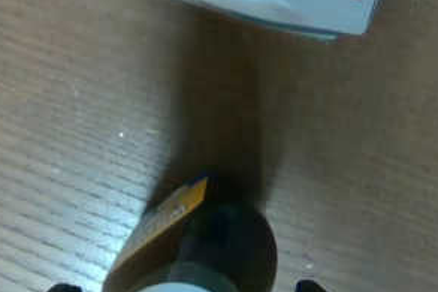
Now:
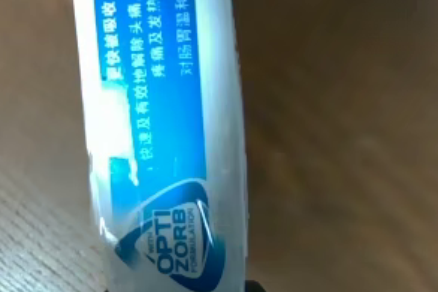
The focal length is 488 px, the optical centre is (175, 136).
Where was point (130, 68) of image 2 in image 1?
moved
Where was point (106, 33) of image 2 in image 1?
moved
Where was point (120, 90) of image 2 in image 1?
moved
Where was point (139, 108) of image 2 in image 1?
moved
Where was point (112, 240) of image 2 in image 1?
moved
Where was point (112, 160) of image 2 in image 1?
moved
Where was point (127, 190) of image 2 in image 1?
moved
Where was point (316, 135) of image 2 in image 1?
out of view
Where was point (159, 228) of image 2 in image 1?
moved
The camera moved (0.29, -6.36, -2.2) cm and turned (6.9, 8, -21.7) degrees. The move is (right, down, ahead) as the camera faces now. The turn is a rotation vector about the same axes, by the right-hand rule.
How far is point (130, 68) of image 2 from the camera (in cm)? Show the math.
Same point in image 1: it moved, so can't triangulate
Depth ~ 7.0 cm
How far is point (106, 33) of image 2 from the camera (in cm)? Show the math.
Same point in image 1: it moved, so can't triangulate
Depth ~ 6.9 cm
